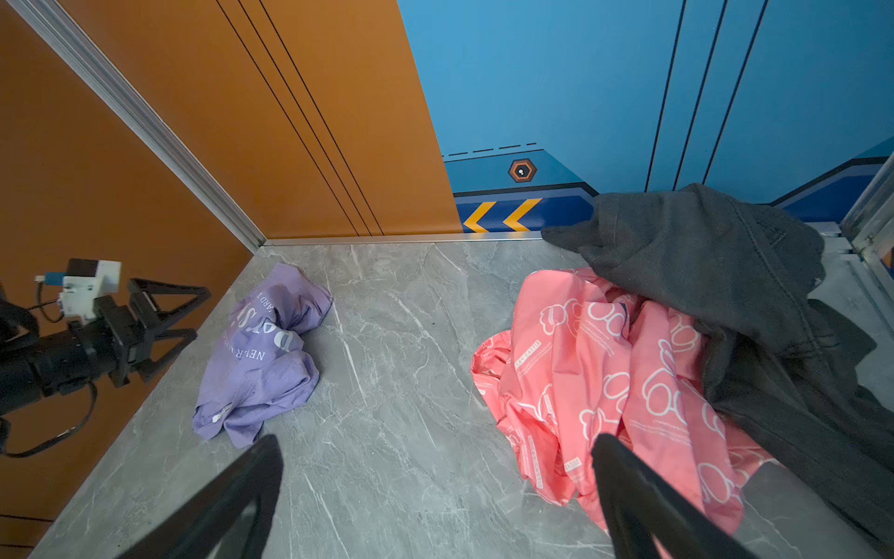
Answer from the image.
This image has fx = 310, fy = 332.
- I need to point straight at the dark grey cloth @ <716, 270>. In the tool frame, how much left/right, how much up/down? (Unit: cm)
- right by 26.7 cm and down by 4.6 cm
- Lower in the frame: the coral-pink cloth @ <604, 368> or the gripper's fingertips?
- the gripper's fingertips
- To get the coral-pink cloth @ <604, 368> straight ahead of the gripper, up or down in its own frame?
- down
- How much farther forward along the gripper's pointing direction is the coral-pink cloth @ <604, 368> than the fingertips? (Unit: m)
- 0.135 m
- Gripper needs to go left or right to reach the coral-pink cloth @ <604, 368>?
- right
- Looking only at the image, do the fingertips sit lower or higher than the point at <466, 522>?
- higher
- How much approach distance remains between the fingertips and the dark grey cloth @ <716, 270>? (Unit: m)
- 0.199 m
